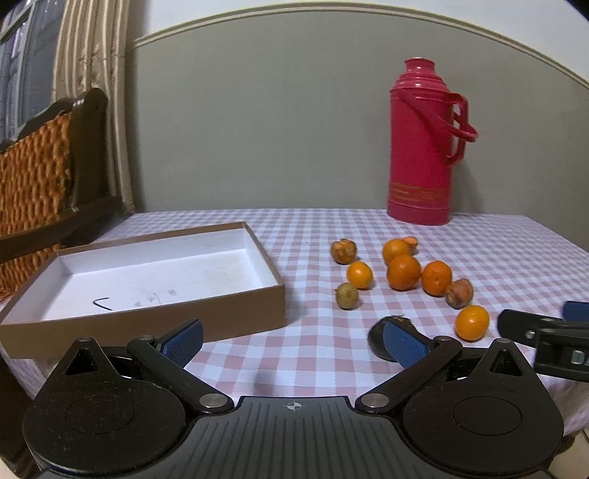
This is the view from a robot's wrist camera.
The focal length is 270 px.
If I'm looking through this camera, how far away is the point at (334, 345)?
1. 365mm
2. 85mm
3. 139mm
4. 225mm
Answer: 4
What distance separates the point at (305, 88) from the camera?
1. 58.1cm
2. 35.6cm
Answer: 1
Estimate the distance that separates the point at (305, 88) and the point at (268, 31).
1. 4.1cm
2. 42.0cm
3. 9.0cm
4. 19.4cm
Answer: 4
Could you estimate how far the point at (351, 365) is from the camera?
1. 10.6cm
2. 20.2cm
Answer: 2
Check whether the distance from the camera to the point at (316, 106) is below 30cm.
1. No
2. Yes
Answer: 1
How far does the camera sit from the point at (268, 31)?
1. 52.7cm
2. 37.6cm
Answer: 1
